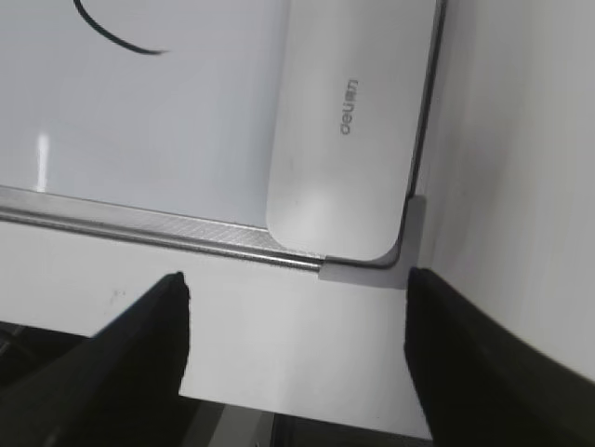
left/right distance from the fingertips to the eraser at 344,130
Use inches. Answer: 0.9 in to the right, roughly.
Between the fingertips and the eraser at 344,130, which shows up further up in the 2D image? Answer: The eraser at 344,130 is further up in the 2D image.
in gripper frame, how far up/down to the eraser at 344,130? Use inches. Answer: It's 0.8 in up in the gripper's frame.
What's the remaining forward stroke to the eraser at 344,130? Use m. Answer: About 0.095 m.
